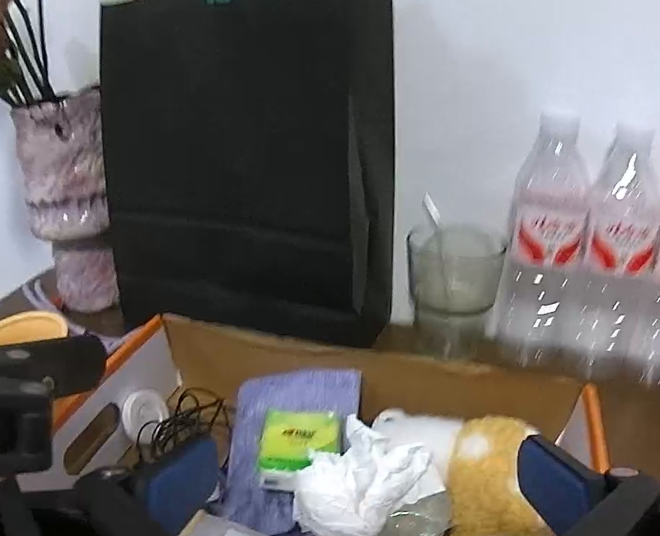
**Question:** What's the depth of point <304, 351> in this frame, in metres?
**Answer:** 0.388 m

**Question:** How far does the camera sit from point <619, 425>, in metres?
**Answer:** 0.385 m

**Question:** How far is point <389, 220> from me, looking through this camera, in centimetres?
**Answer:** 50.0 cm

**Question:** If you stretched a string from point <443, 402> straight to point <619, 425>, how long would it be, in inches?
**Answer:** 6.6 in

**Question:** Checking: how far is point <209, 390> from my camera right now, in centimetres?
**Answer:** 43.6 cm

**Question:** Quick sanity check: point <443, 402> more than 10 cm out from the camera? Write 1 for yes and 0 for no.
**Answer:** 1

